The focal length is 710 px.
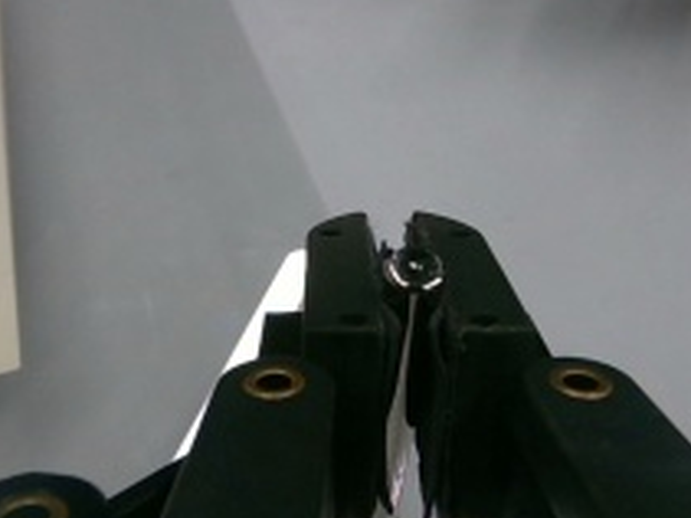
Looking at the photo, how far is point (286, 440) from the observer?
0.066 m

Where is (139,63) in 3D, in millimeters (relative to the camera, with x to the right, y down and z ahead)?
(-71, -66, 248)

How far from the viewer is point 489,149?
241 mm

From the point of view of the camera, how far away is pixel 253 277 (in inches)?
7.47

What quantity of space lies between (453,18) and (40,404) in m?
0.222

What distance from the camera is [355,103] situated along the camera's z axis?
0.249m

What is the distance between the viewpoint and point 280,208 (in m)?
0.209

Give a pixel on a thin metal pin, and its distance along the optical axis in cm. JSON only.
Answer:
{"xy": [397, 388], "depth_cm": 9.1}

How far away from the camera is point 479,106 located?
0.843 feet

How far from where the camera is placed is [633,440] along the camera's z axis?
67 mm

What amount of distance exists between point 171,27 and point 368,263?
200 millimetres

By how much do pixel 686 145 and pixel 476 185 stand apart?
3.49 inches

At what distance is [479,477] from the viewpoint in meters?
0.085

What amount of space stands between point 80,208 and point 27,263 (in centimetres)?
2.3

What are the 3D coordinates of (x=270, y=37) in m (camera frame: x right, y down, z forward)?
(-0.028, -0.081, 0.269)

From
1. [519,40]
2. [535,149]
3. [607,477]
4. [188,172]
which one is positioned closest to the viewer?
[607,477]

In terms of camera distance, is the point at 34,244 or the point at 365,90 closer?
the point at 34,244

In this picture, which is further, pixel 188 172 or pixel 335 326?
pixel 188 172
